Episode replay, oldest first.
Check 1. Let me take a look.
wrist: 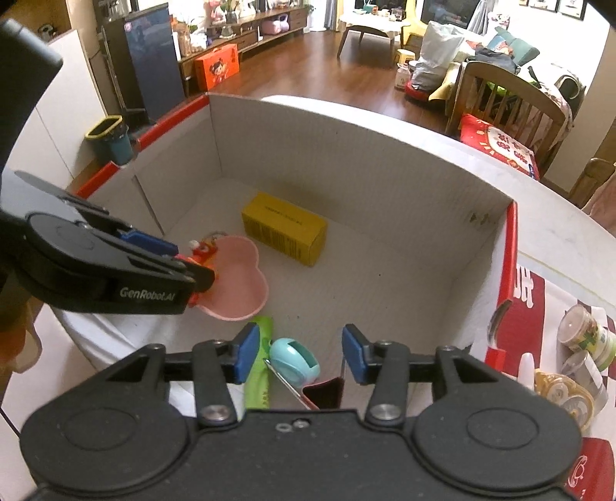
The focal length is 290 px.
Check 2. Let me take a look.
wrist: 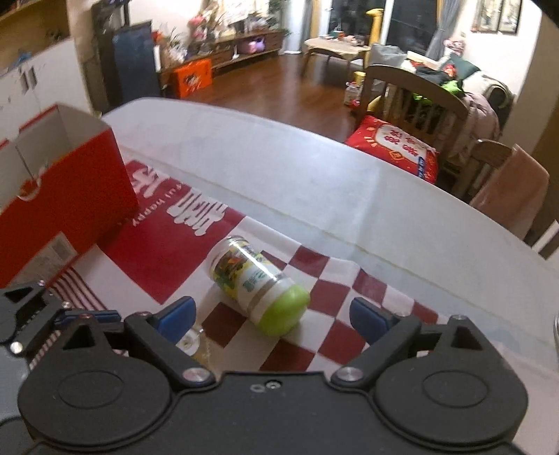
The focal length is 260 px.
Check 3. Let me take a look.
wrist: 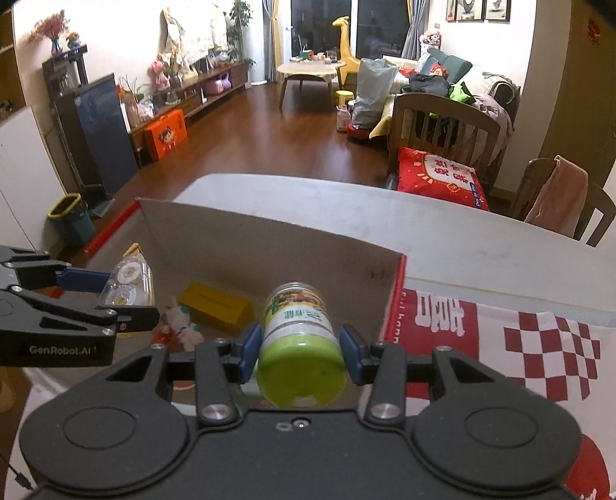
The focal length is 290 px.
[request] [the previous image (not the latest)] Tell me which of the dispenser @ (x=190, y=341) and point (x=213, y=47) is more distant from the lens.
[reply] point (x=213, y=47)
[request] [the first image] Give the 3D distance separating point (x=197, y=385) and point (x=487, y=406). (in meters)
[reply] approx. 0.074 m
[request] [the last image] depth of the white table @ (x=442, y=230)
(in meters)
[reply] approx. 0.396 m
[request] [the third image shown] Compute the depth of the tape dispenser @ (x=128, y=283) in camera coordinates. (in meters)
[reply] approx. 0.197 m
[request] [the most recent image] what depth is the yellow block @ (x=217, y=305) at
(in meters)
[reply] approx. 0.273 m
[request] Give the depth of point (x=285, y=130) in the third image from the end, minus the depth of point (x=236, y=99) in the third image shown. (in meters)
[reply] -3.130 m
